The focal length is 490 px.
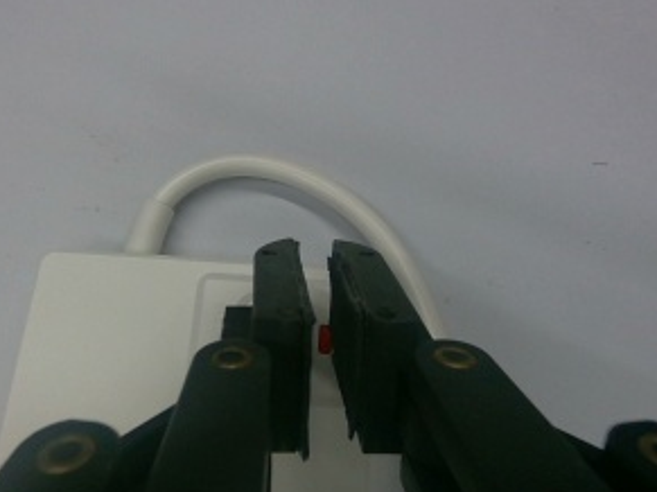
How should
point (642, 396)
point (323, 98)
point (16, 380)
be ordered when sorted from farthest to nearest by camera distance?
1. point (323, 98)
2. point (642, 396)
3. point (16, 380)

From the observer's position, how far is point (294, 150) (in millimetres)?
159

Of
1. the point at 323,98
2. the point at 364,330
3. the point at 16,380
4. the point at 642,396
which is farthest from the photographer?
the point at 323,98

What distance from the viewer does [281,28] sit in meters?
0.175

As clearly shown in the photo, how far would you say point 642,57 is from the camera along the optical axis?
0.591 ft

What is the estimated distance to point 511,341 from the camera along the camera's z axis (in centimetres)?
14.3

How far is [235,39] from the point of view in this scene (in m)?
0.173

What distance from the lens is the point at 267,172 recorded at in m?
0.148

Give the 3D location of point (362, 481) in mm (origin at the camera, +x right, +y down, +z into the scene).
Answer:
(7, 49, 102)

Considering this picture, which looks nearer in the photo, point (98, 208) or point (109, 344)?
point (109, 344)

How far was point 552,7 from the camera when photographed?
0.185 metres

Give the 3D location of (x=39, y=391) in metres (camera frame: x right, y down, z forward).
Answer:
(-0.067, 0.034, 0.106)

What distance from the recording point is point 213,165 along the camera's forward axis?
5.82 inches

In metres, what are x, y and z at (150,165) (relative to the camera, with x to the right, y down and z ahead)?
(-0.058, -0.026, 0.154)

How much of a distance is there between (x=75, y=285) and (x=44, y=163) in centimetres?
6.0

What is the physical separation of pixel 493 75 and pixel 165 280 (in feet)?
0.424

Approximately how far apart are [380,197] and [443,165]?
0.077ft

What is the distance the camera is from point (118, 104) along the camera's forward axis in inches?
6.33

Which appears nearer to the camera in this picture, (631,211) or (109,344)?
(109,344)

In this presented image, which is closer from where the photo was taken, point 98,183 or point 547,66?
point 98,183

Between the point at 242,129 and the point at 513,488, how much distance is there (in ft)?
0.442

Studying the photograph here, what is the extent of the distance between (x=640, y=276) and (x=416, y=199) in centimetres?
6.7

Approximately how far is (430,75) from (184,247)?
0.101 m
